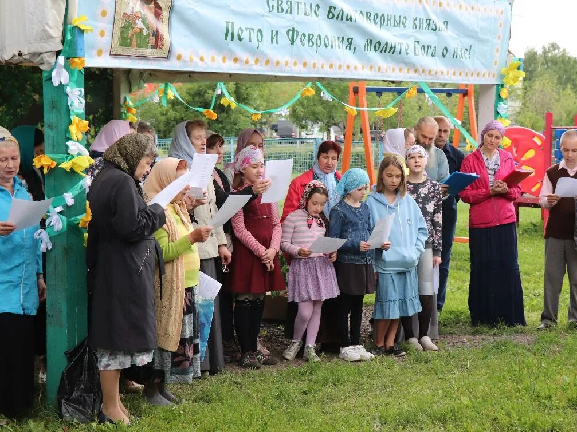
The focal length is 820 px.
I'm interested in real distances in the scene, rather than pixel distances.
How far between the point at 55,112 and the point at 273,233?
218 cm

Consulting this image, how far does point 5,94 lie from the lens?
7.80 m

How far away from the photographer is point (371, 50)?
6691 mm

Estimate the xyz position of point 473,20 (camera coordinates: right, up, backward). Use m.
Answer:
(1.72, 1.81, -7.58)

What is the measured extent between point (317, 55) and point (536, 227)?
39.8 feet

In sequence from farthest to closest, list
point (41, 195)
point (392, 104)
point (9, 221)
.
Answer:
1. point (392, 104)
2. point (41, 195)
3. point (9, 221)

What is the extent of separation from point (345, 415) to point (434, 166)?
3166 mm

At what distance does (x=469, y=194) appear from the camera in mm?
7630

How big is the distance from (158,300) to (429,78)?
11.2ft

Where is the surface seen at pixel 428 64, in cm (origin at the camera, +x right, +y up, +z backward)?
(124, 134, -723)

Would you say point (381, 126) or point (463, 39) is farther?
point (381, 126)

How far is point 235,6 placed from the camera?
5.70 m

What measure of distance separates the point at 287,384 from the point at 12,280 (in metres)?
2.06

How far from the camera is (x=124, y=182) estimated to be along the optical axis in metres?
4.69

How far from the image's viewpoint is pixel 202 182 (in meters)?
5.21

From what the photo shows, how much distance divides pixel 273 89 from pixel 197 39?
32.4m

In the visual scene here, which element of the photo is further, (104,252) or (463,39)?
(463,39)

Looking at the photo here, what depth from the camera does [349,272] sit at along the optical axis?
21.8ft

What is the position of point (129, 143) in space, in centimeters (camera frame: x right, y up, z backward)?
(-93, 43, -480)

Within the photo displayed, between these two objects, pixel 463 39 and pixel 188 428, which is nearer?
pixel 188 428

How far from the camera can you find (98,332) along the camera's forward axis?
15.8ft

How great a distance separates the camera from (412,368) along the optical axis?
640 centimetres

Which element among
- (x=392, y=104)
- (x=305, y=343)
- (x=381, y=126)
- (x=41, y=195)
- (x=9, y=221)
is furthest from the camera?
(x=381, y=126)
